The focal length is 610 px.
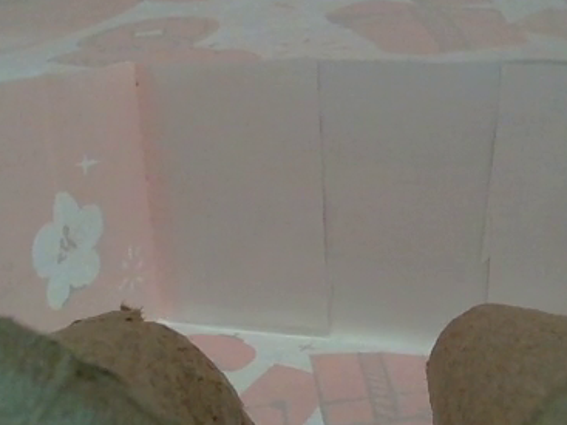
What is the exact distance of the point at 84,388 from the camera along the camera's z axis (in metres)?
0.06

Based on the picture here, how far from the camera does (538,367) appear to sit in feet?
0.23

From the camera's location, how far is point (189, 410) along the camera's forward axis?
7.5cm

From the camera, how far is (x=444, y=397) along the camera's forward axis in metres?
0.08

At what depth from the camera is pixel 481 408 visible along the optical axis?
7.2 centimetres

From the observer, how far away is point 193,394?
78 millimetres

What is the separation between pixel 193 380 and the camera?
80 millimetres

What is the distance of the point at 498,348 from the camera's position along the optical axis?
0.262 ft

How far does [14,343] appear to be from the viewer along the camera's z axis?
0.190 ft
